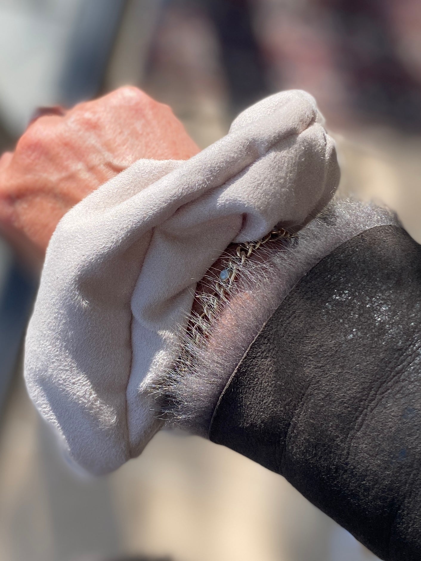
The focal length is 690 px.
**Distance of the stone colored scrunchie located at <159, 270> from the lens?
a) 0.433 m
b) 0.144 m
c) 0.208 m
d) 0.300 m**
c

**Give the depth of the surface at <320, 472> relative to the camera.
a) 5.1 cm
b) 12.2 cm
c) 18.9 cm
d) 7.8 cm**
c

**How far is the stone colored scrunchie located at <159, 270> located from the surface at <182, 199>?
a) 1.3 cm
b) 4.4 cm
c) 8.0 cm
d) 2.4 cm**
d

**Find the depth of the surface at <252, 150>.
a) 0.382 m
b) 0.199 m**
b

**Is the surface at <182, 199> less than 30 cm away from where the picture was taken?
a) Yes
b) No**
a

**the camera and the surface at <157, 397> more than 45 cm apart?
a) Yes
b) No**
b

